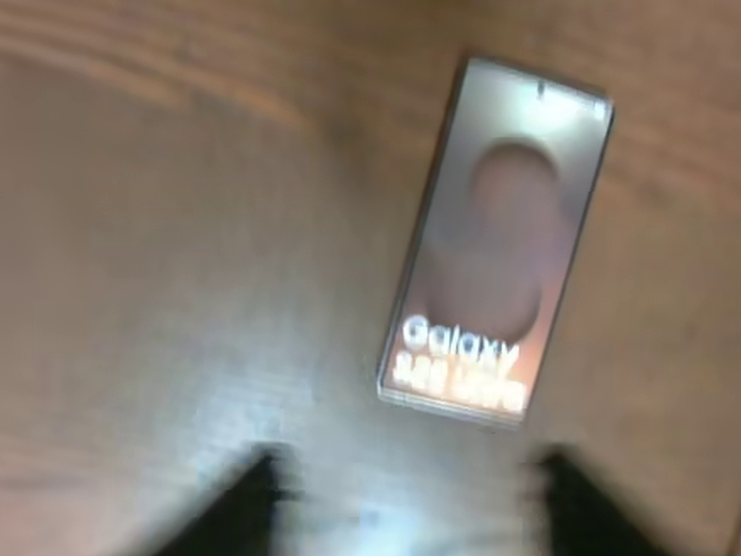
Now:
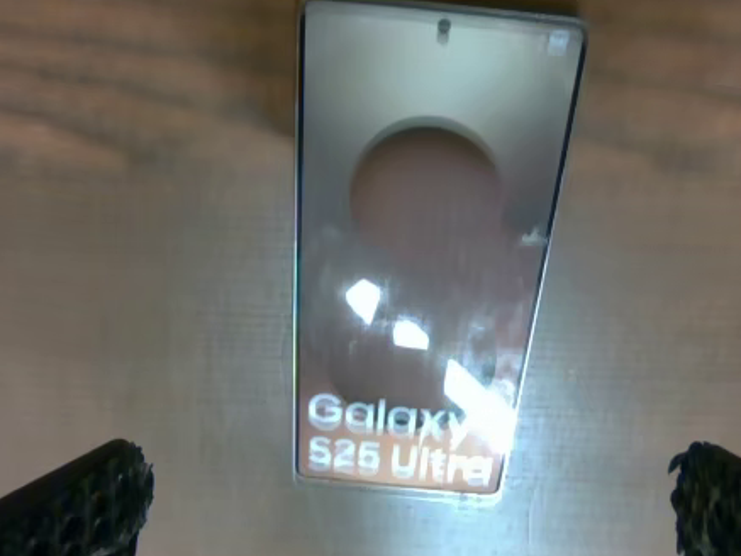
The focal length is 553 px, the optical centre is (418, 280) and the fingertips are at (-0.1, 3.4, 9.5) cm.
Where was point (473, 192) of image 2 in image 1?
[541, 191]
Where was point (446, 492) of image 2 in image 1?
[486, 414]
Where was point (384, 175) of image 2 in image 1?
[494, 169]
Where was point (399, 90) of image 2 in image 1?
[511, 118]
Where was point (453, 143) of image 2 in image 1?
[535, 157]
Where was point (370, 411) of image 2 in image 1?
[447, 334]
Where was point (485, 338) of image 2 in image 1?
[536, 292]
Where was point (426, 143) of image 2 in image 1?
[521, 154]
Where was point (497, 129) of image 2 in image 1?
[562, 153]
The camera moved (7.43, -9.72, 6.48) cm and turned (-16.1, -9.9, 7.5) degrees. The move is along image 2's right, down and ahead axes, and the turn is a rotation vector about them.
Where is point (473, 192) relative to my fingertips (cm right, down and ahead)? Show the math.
Same point in image 1: (541, 191)
Lens distortion: small
Without the rotation = (541, 191) rotated by (16.1, 9.9, -7.5) degrees = (639, -17)
Shift in y = -17 - 192 = -209 px
Pixels from centre = -17 - 280 = -297 px
Depth = (focal length × move down - pixels from centre × move ahead) / shift = (553 × (-9.72) - (-297) × 6.48) / (-209) = (-5375.16 - (-1924.56)) / (-209) = -3450.6 / (-209) = 16.5 cm
Right of the camera = (x - centre x) × depth / focal length = (473 - 418) × 16.5 / 553 = 1.6 cm
Down from the camera = (y - centre y) × depth / focal length = (192 - 280) × 16.5 / 553 = -2.6 cm
Offset = (right, down, depth) - fingertips = (1.6, -2.6, 16.5) - (-0.1, 3.4, 9.5) = (1.7, -6.0, 7.0) cm
If I closed now, would that point be between the fingertips? no
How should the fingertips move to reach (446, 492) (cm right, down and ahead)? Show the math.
Same point in image 1: (486, 414)
Lens distortion: small
Without the rotation = (486, 414) rotated by (16.1, 9.9, -7.5) degrees = (591, 242)
Shift in y = 242 - 492 = -250 px
Pixels from centre = 242 - 280 = -38 px
Depth = (focal length × move down - pixels from centre × move ahead) / shift = (553 × (-9.72) - (-38) × 6.48) / (-250) = (-5375.16 - (-246.24)) / (-250) = -5128.92 / (-250) = 20.5 cm
Right of the camera = (x - centre x) × depth / focal length = (446 - 418) × 20.5 / 553 = 1.0 cm
Down from the camera = (y - centre y) × depth / focal length = (492 - 280) × 20.5 / 553 = 7.9 cm
Offset = (right, down, depth) - fingertips = (1.0, 7.9, 20.5) - (-0.1, 3.4, 9.5) = (1.1, 4.5, 11.0) cm
If I closed now, would that point be between the fingertips? no
